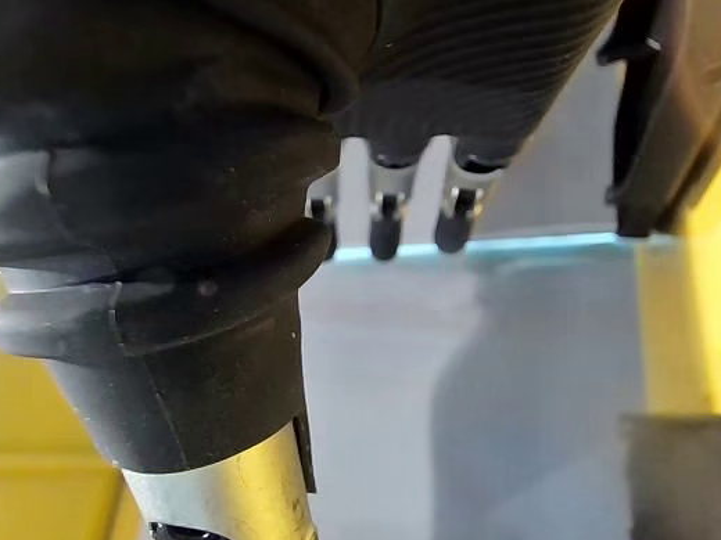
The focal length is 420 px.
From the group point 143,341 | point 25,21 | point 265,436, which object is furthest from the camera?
point 265,436

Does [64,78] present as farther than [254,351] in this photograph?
No

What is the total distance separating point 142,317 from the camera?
6.0 centimetres

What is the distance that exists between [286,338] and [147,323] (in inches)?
1.14

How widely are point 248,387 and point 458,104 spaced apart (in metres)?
0.073

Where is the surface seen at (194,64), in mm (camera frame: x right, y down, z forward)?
(-19, -24, 50)

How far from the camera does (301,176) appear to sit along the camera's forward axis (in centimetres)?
6.9

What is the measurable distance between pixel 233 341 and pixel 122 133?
3.8cm

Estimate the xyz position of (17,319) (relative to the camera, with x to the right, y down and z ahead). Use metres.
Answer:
(-0.050, 0.007, 0.058)

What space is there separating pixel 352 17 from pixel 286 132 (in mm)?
18

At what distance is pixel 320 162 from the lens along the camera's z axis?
0.233 ft

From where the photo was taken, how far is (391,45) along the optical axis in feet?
0.245

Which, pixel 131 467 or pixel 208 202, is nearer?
pixel 208 202

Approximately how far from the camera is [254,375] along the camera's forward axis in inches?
3.16

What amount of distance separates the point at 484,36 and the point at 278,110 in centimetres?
3.9

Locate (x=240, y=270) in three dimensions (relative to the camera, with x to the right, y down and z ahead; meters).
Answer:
(-0.020, 0.000, 0.067)

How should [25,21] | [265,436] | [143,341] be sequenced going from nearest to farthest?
[25,21]
[143,341]
[265,436]

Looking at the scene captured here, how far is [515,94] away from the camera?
0.293 feet

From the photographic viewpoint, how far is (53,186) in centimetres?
4.9

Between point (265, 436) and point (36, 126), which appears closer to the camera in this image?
point (36, 126)

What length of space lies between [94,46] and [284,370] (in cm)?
6.2

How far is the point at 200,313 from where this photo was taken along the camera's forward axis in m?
0.063

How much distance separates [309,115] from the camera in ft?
0.221
